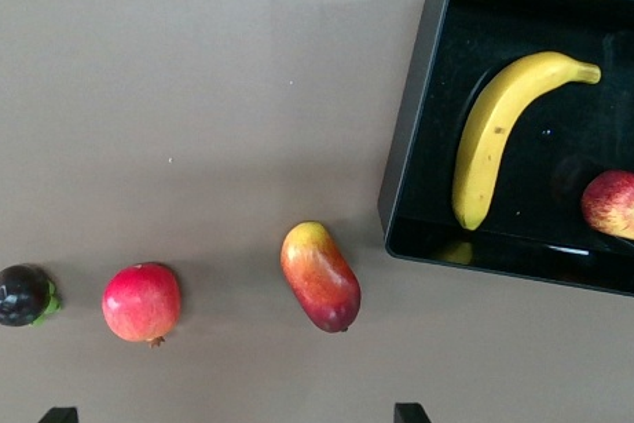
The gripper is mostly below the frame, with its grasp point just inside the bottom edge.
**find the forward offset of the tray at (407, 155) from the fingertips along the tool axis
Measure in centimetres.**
Approx. 28.4 cm.

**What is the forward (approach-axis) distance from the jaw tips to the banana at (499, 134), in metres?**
The banana at (499, 134) is 0.340 m ahead.

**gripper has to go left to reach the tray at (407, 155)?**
No.

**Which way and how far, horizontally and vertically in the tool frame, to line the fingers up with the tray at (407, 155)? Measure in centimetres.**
Move the gripper 12.0 cm right and 8.7 cm up.

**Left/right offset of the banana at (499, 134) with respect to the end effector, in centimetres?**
For the banana at (499, 134): 22.0 cm right.

